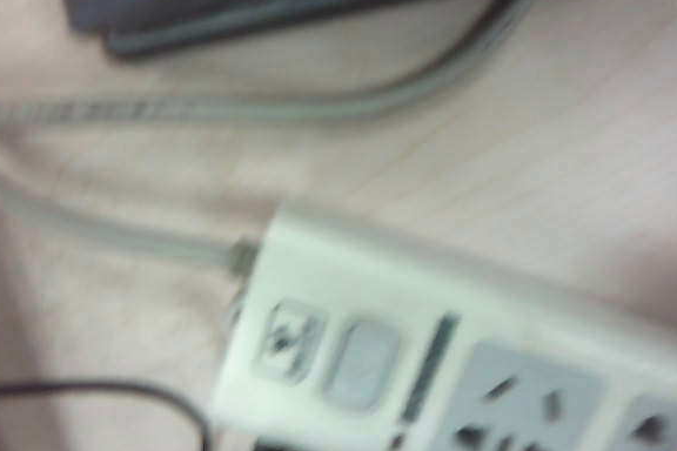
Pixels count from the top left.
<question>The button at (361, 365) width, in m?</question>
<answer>0.014 m</answer>
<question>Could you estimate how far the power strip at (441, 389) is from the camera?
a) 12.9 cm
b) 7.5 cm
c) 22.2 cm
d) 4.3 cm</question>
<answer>a)</answer>
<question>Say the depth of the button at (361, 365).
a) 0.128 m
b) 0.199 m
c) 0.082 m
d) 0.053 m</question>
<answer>a)</answer>
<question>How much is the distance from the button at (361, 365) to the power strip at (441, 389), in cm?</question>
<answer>2.0 cm</answer>
